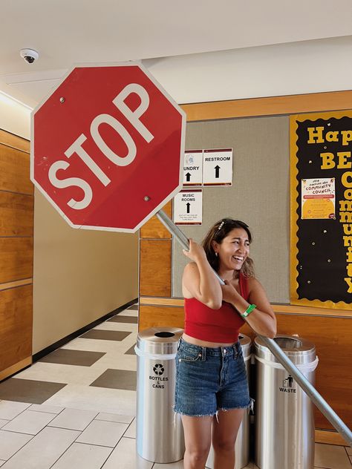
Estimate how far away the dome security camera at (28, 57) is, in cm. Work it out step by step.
Edge pixels: (20, 55), (38, 55)
Actual span ~ 13.4 cm
Span in pixels = 38 - 20 = 18 px
Focal length ~ 360 px
Depth = focal length * actual span / span in pixels = 360 * 13.4 / 18 = 268.0 cm
